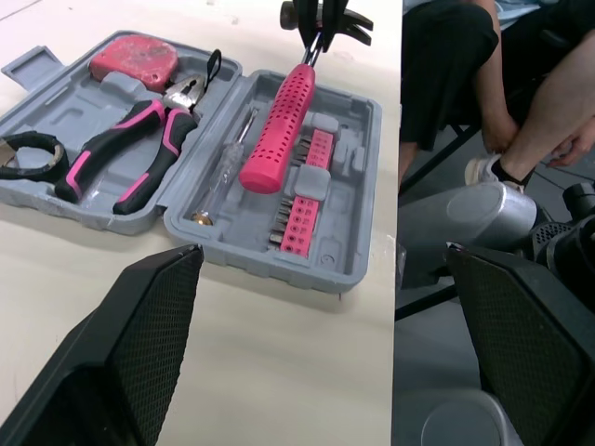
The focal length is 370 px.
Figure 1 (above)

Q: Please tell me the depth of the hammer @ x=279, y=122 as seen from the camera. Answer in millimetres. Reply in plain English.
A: From the lens, the hammer @ x=279, y=122 is about 208 mm away.
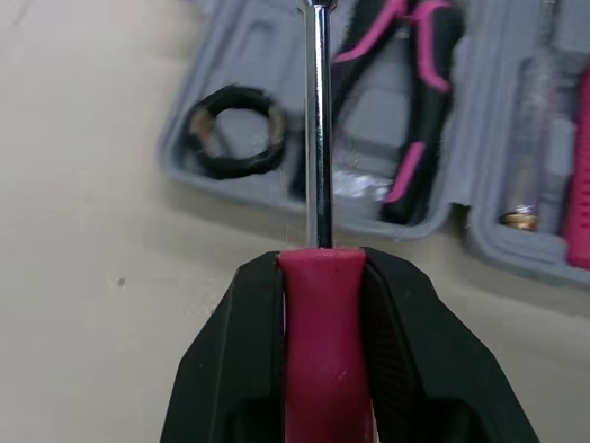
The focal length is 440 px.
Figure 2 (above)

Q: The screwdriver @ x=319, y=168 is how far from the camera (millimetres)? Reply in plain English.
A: The z-distance from the camera to the screwdriver @ x=319, y=168 is 97 mm.
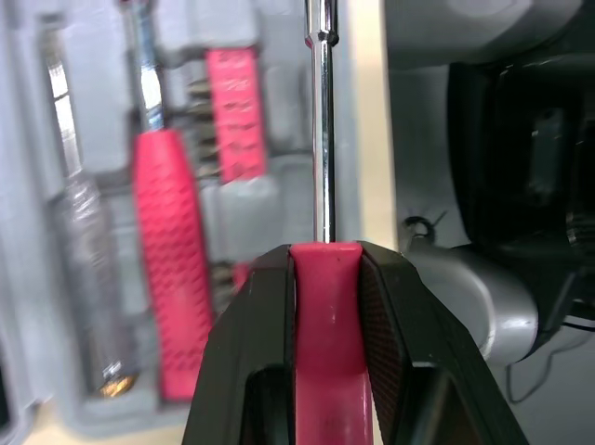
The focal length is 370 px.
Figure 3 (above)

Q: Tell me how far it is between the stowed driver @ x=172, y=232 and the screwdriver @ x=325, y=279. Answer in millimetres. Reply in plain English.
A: Going straight from the stowed driver @ x=172, y=232 to the screwdriver @ x=325, y=279 covers 72 mm.
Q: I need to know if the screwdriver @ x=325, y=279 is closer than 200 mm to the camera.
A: Yes.
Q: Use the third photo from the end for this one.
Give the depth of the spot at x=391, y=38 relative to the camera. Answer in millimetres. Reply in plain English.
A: The range from the camera to the spot at x=391, y=38 is 483 mm.
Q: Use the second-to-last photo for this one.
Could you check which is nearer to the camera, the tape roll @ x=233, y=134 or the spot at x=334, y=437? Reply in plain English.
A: Between the spot at x=334, y=437 and the tape roll @ x=233, y=134, the nearer to the camera turns out to be the spot at x=334, y=437.
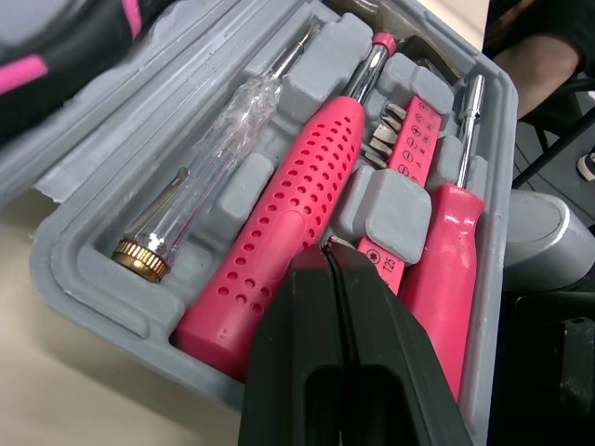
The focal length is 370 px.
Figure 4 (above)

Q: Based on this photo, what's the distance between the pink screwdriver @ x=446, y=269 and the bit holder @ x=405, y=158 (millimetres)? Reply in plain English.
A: distance from the pink screwdriver @ x=446, y=269 to the bit holder @ x=405, y=158 is roughly 44 mm
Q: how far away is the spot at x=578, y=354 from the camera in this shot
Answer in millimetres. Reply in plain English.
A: In camera coordinates, the spot at x=578, y=354 has a depth of 188 mm.
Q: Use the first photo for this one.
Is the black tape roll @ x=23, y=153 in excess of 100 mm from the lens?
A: Yes.
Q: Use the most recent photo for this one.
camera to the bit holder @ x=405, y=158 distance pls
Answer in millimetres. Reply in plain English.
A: The bit holder @ x=405, y=158 lies at roughly 136 mm from the camera.
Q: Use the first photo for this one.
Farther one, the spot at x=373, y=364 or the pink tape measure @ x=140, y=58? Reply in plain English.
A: For the spot at x=373, y=364 versus the pink tape measure @ x=140, y=58, the deeper object is the pink tape measure @ x=140, y=58.
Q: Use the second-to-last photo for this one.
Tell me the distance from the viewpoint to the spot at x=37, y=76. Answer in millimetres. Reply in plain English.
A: In camera coordinates, the spot at x=37, y=76 has a depth of 122 mm.
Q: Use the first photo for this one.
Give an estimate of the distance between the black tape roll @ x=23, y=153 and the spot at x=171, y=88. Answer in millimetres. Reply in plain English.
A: The segment joining the black tape roll @ x=23, y=153 and the spot at x=171, y=88 has a length of 116 mm.
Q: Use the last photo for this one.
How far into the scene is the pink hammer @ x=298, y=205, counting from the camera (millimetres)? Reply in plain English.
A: The pink hammer @ x=298, y=205 appears at a camera distance of 106 mm.
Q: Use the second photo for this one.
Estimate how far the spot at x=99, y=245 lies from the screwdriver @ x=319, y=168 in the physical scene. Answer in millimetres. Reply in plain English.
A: The vector from the screwdriver @ x=319, y=168 to the spot at x=99, y=245 has a length of 147 mm.
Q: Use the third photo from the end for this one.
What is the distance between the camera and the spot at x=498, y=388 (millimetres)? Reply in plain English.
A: Judging by eye, the spot at x=498, y=388 is 60 mm from the camera.
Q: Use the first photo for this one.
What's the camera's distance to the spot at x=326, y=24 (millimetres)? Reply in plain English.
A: The range from the camera to the spot at x=326, y=24 is 245 mm.
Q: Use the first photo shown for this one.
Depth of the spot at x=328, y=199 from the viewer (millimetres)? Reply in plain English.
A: Judging by eye, the spot at x=328, y=199 is 253 mm from the camera.
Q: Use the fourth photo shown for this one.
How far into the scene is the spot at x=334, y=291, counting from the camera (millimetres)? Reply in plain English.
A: Relative to the camera, the spot at x=334, y=291 sits at a depth of 73 mm.
